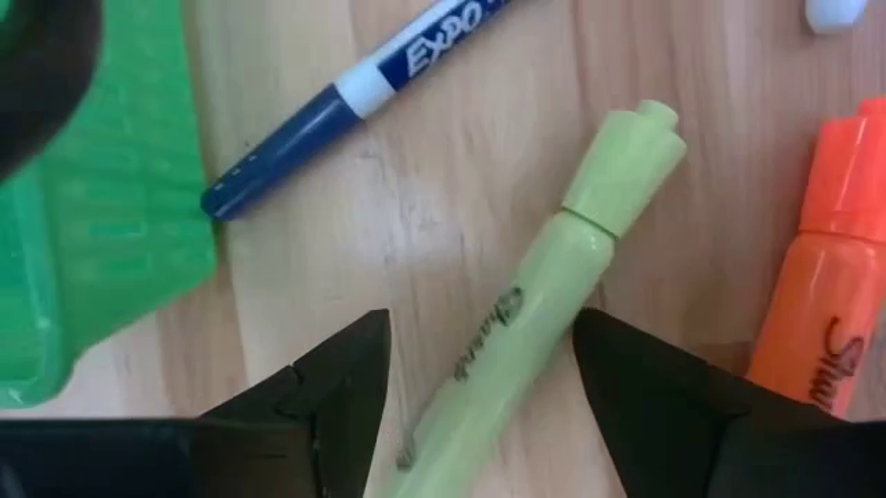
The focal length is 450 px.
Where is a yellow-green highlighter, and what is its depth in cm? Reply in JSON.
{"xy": [535, 311], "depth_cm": 9.6}
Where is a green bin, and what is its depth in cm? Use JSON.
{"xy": [104, 206], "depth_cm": 8.1}
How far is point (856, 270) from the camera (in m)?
0.087
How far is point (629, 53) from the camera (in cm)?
10.4
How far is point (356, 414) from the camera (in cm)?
7.8
